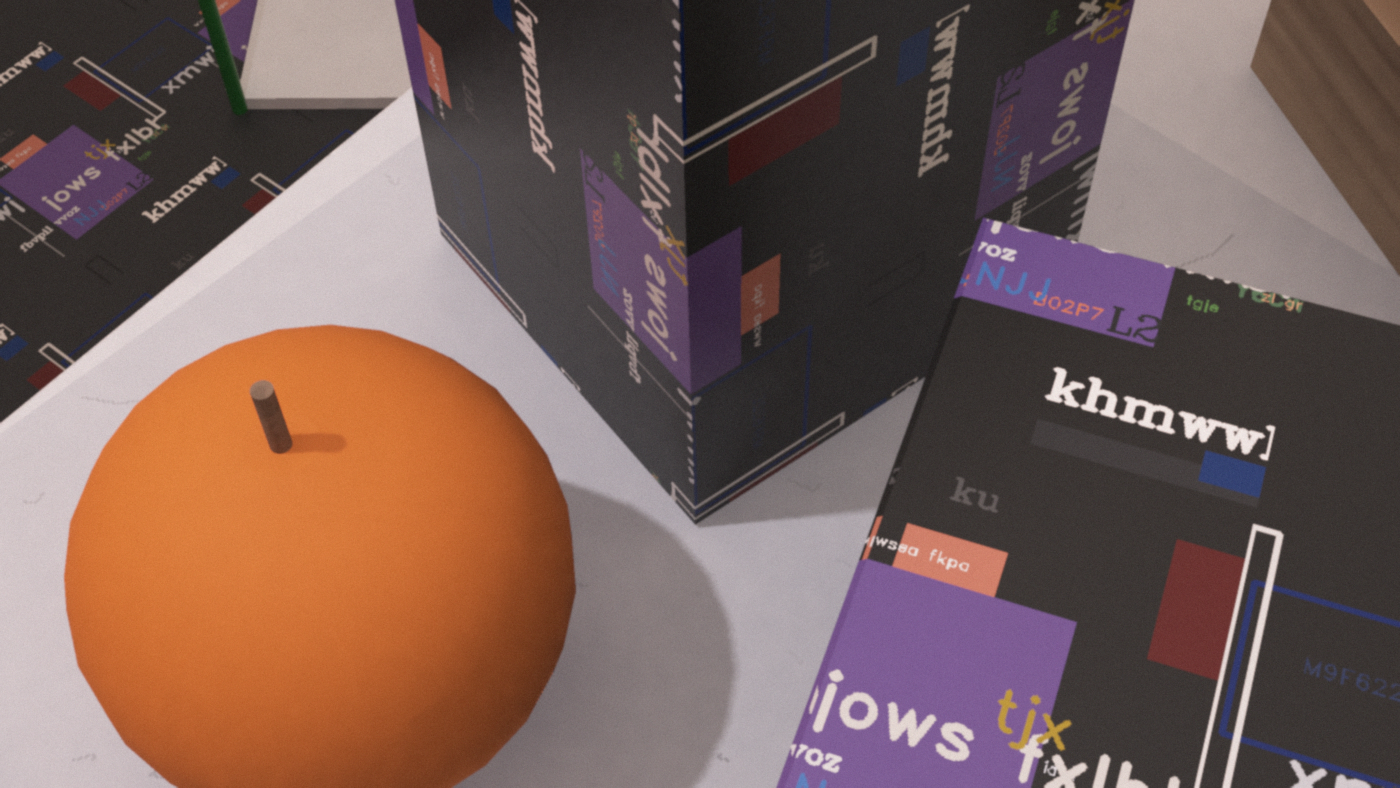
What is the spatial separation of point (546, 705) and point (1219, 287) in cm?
10.3

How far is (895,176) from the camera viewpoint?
0.225 meters

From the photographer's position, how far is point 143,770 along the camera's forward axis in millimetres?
236

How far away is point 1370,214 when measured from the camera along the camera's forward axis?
0.284 meters

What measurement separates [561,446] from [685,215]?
70 mm

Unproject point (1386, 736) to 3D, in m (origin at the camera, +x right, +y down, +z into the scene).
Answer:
(0.061, 0.031, 0.164)

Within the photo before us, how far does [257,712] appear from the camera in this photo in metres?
0.194

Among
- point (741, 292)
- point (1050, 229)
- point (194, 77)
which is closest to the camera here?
point (741, 292)

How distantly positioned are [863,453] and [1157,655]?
97mm

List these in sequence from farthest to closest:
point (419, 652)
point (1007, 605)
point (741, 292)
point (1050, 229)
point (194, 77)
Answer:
point (194, 77)
point (1050, 229)
point (741, 292)
point (419, 652)
point (1007, 605)

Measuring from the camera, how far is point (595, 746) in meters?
0.237

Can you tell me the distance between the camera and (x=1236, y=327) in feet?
0.627

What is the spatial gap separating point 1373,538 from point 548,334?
12.8cm

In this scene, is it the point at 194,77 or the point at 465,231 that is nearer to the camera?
the point at 465,231

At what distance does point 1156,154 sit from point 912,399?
64 mm

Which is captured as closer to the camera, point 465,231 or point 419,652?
point 419,652

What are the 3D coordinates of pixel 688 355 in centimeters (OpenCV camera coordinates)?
(-0.1, -0.5, 22.4)

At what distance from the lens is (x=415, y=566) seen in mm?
196

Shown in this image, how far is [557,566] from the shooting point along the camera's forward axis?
0.213 m

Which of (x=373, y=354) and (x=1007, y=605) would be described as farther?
(x=373, y=354)

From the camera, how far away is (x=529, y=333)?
0.275 meters

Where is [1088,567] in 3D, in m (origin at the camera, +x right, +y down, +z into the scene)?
(0.037, 0.017, 0.175)

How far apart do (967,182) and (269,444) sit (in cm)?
9.6
